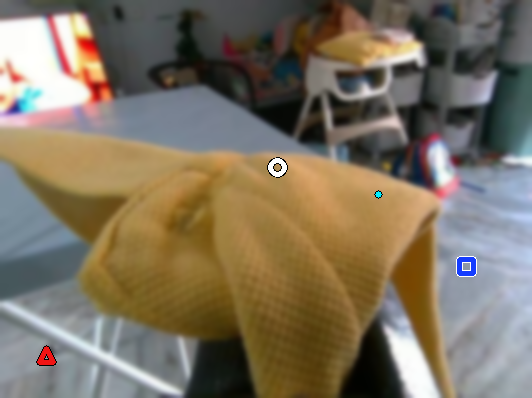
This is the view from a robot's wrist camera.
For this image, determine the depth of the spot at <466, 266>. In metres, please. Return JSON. {"answer_m": 1.204}
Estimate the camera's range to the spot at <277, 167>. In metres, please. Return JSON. {"answer_m": 0.073}
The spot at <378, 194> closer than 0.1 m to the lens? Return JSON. {"answer": true}
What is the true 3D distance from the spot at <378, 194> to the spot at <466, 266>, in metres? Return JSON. {"answer_m": 1.358}
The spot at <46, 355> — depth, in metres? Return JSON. {"answer_m": 1.065}
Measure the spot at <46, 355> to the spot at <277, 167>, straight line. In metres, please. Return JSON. {"answer_m": 1.323}
